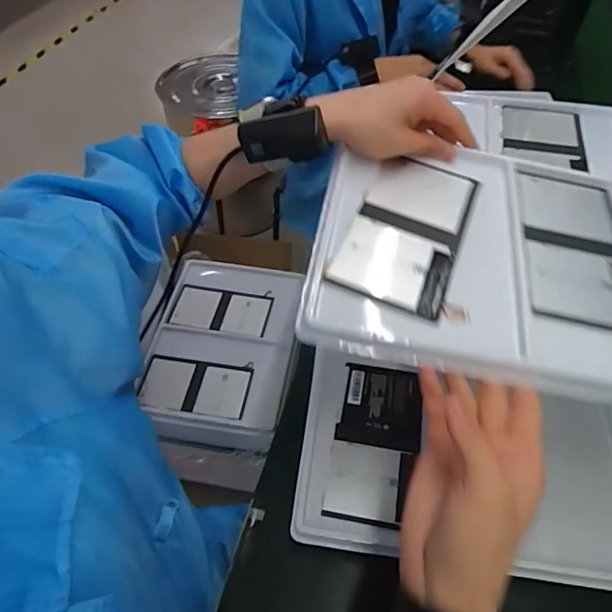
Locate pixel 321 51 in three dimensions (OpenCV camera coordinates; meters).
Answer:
(0.028, -0.454, 0.844)

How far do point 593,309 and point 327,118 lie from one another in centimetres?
26.6

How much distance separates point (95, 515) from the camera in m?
0.256

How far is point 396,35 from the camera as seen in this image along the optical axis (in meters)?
0.905

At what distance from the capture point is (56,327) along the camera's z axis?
0.972ft

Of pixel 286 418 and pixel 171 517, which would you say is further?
pixel 286 418

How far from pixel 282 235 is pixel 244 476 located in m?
0.726

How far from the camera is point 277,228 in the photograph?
4.335 ft

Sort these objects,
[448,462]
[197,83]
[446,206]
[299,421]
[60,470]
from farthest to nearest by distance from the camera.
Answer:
[197,83] > [299,421] > [446,206] > [448,462] > [60,470]

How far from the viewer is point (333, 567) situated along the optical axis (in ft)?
1.485

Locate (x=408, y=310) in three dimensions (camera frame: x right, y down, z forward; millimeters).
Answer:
(76, 3, 353)

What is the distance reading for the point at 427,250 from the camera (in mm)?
386

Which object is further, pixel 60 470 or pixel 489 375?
pixel 489 375

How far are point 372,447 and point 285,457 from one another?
0.321ft

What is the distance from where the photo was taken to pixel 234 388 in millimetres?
747

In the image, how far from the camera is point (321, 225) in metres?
0.396

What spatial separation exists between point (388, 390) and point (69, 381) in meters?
0.348

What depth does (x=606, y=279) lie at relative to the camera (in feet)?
1.257

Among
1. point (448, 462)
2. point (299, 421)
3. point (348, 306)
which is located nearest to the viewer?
point (448, 462)

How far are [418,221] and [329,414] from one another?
0.236m

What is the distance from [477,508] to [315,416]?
28.3 centimetres

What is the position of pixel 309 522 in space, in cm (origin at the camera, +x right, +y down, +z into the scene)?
(0.3, 20.7, 45.0)

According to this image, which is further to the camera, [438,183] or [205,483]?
[205,483]
